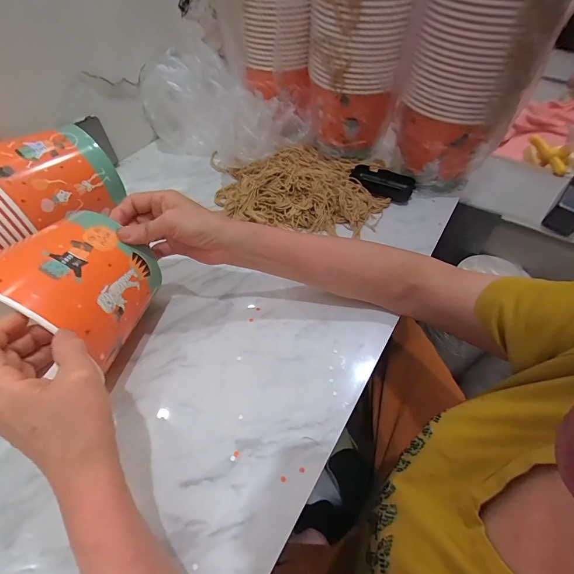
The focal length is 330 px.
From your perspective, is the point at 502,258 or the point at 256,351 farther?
the point at 502,258

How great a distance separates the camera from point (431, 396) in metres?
0.581

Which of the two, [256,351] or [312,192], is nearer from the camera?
[256,351]

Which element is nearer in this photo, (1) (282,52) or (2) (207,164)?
(1) (282,52)

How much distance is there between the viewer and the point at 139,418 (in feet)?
1.162

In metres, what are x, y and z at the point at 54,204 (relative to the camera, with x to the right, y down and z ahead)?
(-0.292, -0.104, 0.411)

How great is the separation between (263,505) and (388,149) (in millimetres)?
592

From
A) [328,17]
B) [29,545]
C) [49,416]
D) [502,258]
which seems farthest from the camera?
[502,258]

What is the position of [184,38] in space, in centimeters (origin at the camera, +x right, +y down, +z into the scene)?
(-20.9, -50.6, 67.0)

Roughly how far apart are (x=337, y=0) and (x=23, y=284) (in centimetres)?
51.9

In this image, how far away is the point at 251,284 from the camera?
1.506 ft

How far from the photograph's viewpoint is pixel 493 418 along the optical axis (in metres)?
0.260

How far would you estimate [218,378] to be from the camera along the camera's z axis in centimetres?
38.5

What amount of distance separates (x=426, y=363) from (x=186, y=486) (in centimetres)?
46.3

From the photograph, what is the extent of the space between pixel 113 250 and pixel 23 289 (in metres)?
0.087

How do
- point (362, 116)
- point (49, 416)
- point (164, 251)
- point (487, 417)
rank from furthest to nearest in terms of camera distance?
point (362, 116) > point (164, 251) > point (487, 417) > point (49, 416)

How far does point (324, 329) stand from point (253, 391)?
0.389 feet

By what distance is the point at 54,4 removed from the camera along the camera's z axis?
466 millimetres

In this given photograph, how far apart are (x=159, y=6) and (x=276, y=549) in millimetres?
864

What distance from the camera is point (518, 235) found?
2.212 ft

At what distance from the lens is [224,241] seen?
36.3 centimetres

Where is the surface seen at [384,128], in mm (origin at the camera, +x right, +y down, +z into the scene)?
(177, -289, 598)

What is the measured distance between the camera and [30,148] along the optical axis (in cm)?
40.8
